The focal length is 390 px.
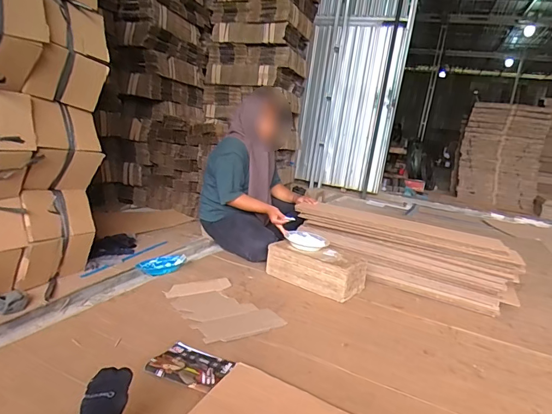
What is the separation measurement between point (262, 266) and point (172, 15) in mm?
1840

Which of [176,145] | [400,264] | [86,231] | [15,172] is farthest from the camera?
[176,145]

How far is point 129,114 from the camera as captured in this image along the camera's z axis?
2.656 metres

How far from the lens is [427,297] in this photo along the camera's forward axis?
5.571 feet

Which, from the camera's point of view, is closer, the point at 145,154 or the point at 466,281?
the point at 466,281

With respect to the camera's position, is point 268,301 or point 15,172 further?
point 268,301

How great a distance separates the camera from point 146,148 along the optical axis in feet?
8.353

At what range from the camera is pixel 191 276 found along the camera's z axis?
1604 millimetres

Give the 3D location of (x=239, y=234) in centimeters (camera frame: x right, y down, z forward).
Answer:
(-18.0, 13.5, 191.7)

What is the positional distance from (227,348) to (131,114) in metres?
2.018

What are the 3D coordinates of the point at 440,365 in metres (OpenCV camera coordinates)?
(0.516, 0.495, 1.228)

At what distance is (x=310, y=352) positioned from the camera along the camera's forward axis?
47.74 inches

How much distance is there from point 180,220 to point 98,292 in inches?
36.77

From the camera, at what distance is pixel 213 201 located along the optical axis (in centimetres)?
190.3

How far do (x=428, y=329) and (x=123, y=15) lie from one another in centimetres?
249.2

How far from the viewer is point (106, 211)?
90.06 inches

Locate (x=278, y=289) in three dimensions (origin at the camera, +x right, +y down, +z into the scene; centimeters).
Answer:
(1.0, 34.3, 163.5)

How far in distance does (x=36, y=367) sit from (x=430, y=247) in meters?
1.470

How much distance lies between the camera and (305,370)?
1120mm

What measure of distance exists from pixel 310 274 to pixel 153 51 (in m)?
1.737

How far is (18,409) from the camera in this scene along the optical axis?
0.849 metres

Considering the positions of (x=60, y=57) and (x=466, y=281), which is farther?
(x=466, y=281)

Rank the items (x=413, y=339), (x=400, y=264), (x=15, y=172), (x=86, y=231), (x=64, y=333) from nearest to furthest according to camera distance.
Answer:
1. (x=64, y=333)
2. (x=15, y=172)
3. (x=413, y=339)
4. (x=86, y=231)
5. (x=400, y=264)
